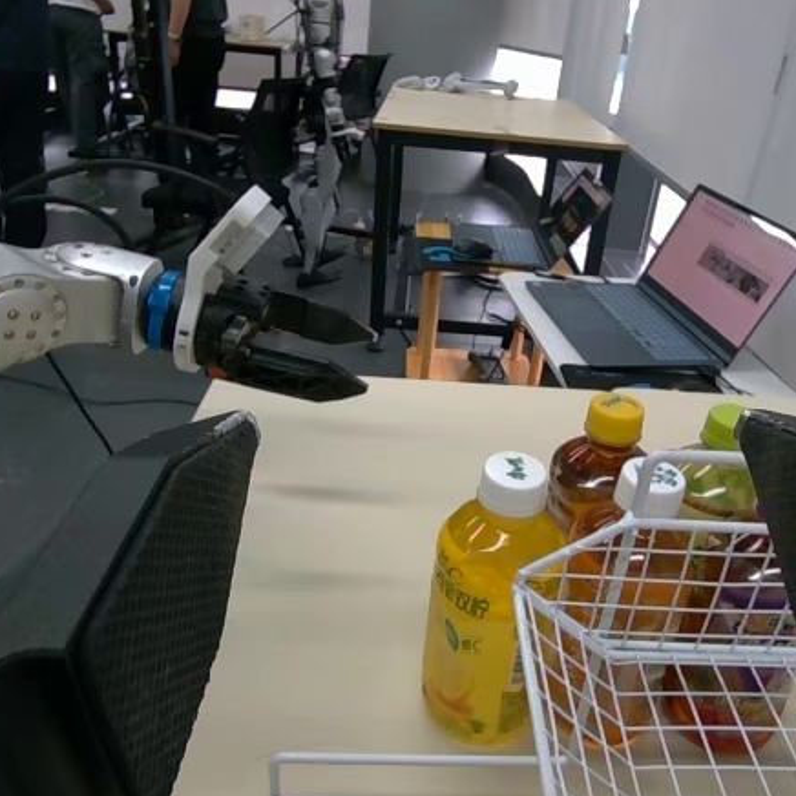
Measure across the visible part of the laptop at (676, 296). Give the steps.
Actual size ≈ 35.6 cm
Edge pixels: (578, 352), (790, 232)
Apparent size = √((790 − 578)² + (352 − 232)²) = 244 px
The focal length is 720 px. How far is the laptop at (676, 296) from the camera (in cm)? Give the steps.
Distance = focal length × actual size ÷ apparent size = 720 × 35.6 ÷ 244 = 105.0 cm
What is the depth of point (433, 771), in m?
0.355
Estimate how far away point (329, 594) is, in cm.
44.4
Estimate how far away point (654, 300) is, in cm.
122.3
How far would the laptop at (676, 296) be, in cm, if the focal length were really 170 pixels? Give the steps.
Distance = focal length × actual size ÷ apparent size = 170 × 35.6 ÷ 244 = 24.8 cm
